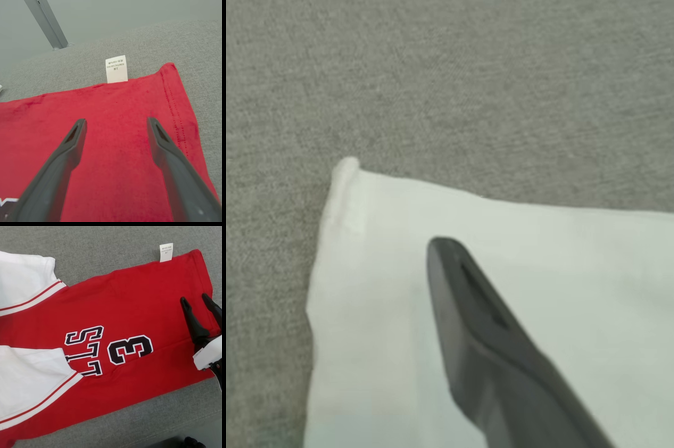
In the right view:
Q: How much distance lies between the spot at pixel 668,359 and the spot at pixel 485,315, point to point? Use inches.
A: approx. 2.6 inches
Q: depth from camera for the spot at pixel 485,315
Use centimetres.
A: approx. 8.8 centimetres
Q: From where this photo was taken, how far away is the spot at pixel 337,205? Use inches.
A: approx. 5.1 inches
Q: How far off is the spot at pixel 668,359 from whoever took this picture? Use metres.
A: approx. 0.137 metres
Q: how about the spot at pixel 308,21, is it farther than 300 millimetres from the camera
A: nope
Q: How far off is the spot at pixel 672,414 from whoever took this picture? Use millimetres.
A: approx. 132 millimetres
